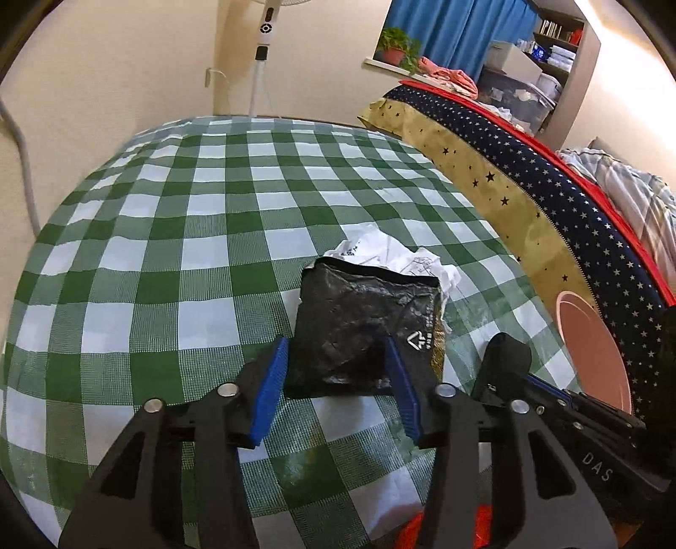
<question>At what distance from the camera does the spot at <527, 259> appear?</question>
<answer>approximately 40.2 centimetres</answer>
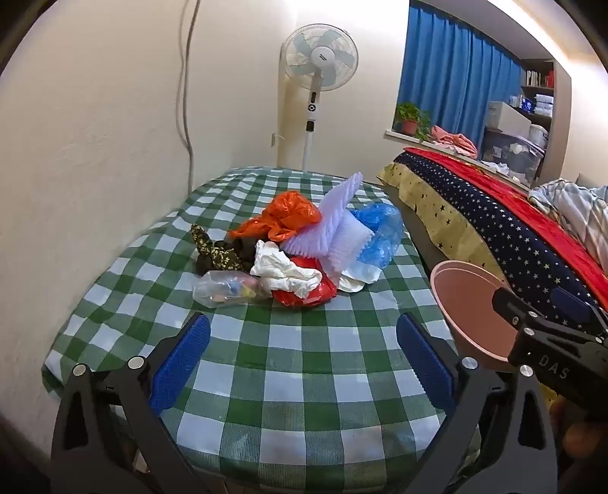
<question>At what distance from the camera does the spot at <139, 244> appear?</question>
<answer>approximately 28.4 centimetres</answer>
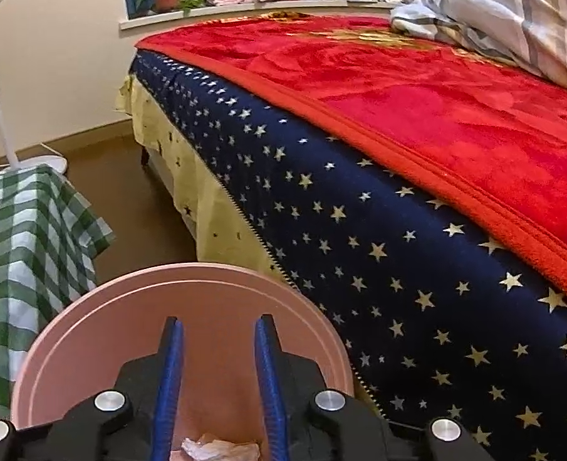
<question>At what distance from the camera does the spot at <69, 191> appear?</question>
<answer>approximately 55.3 centimetres</answer>
